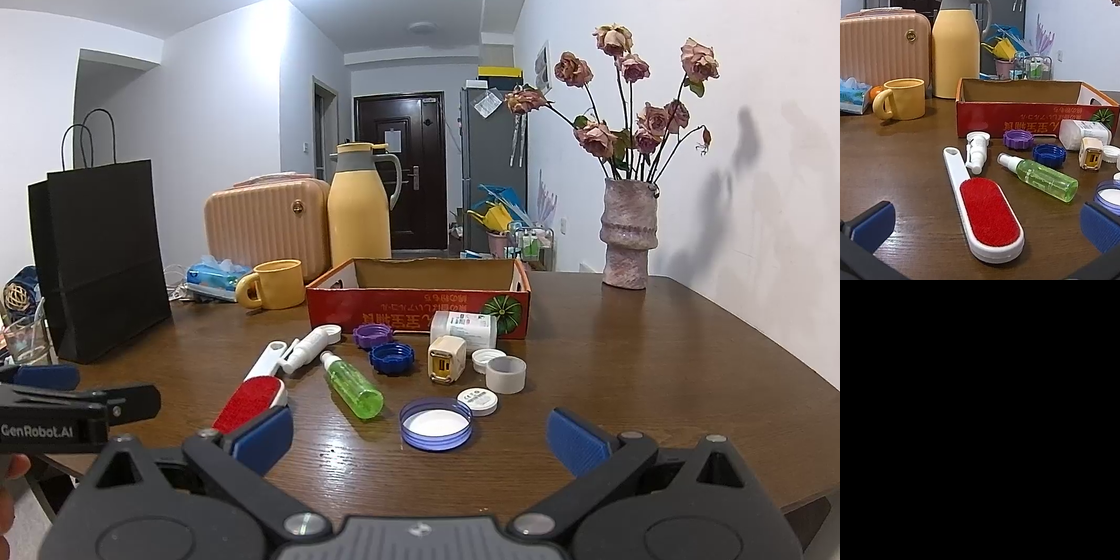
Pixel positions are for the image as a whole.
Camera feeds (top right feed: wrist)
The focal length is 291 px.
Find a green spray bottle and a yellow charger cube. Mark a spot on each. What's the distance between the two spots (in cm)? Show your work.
Green spray bottle: at (1040, 174), depth ≈ 38.2 cm
Yellow charger cube: at (1091, 159), depth ≈ 44.2 cm
Gap in the image plane ≈ 9.5 cm
Depth gap = 44.2 - 38.2 = 6.0 cm
Straight-line distance = sqrt(gap in the image plane^2 + depth gap^2) = sqrt(9.5^2 + 6.0^2) = 11.2 cm
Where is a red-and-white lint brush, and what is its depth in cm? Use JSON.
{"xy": [986, 208], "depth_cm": 30.9}
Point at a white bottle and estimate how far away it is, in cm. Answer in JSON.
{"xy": [1083, 132], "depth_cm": 49.1}
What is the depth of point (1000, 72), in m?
3.145
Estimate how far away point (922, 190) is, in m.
0.388
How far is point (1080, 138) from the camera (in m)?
0.491
